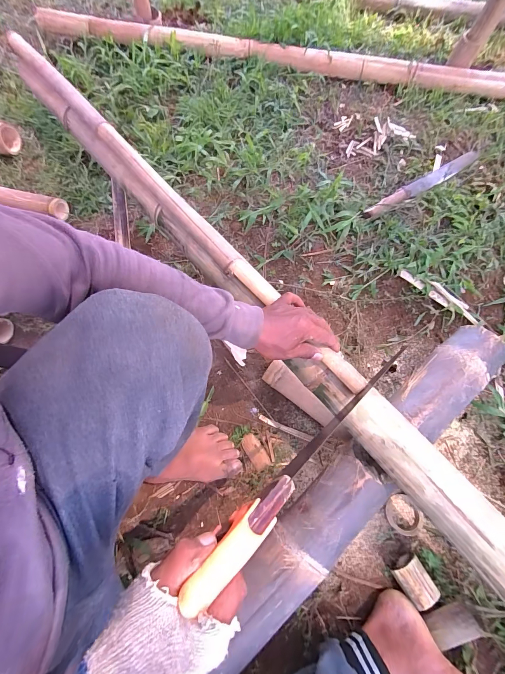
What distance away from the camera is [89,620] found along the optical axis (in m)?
0.320

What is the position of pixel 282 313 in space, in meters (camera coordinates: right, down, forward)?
(0.043, -0.034, 0.438)

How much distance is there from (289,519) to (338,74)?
134.4 cm

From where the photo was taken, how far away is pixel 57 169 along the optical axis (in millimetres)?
901

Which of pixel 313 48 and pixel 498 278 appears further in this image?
pixel 313 48

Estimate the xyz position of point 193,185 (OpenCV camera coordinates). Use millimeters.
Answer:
(-171, -435, 879)

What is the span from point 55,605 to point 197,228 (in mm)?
524

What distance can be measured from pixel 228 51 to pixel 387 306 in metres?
1.025

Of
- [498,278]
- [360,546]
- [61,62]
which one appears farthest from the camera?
[61,62]

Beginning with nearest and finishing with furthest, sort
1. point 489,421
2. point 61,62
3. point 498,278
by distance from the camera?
point 489,421
point 498,278
point 61,62

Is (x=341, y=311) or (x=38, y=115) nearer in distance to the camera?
(x=341, y=311)

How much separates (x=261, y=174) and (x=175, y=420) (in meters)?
0.792

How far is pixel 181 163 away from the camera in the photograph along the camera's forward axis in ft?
2.907

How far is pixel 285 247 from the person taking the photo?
0.782 meters

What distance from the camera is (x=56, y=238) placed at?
0.285m

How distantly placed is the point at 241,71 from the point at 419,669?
4.941ft

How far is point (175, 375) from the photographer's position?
26.7 cm

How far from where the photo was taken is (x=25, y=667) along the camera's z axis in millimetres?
250

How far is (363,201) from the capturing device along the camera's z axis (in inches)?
33.60

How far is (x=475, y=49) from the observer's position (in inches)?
40.79

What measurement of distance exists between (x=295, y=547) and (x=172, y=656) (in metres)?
0.258

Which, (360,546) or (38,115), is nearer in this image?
(360,546)

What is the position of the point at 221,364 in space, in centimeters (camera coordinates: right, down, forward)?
(-6.8, 6.0, 67.7)
